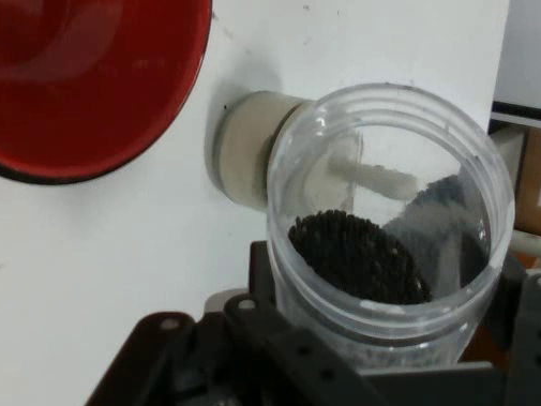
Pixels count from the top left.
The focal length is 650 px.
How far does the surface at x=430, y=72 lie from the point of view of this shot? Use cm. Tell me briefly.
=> The camera sees the surface at x=430, y=72 at a depth of 69.8 cm.
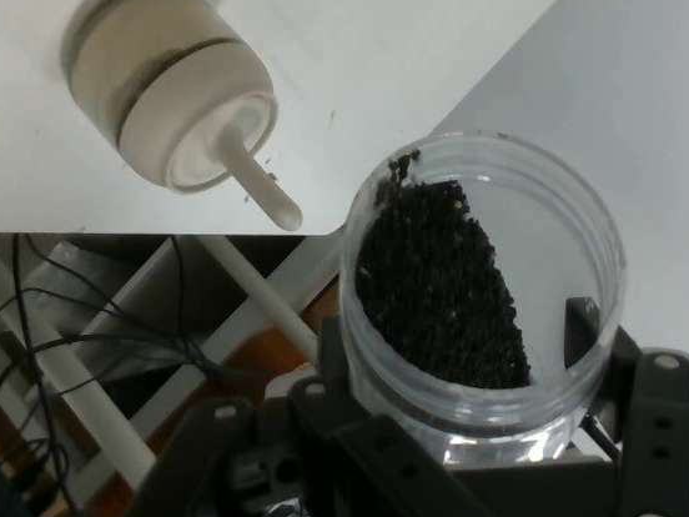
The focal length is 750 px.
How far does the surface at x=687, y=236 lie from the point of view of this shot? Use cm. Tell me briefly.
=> The camera sees the surface at x=687, y=236 at a depth of 95.8 cm.
